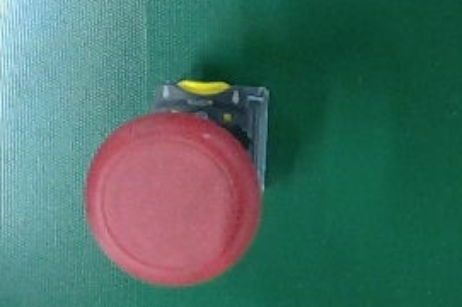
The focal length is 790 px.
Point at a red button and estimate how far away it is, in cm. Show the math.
Location: (173, 183)
Edges: (86, 198), (259, 198)
Size in pixels = 259 - 86 = 173 px
Physical size ≈ 4.1 cm
Distance = focal length * physical size / size in pixels = 790 * 4.1 / 173 = 18.7 cm
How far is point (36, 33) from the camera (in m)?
0.242
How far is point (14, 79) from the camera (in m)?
0.245
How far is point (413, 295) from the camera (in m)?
0.248
